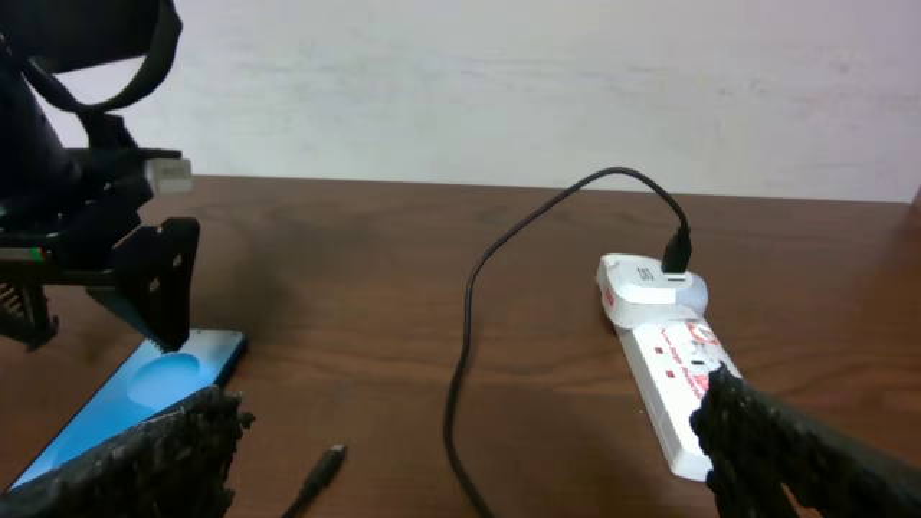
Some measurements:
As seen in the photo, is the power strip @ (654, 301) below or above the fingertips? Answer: Above.
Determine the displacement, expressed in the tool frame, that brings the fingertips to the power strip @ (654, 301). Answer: Right by 13.7cm, down by 9.3cm, forward by 21.3cm.
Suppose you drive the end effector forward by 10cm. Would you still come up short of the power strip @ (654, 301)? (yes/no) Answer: Yes.
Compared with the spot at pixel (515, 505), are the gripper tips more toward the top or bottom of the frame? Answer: Top.
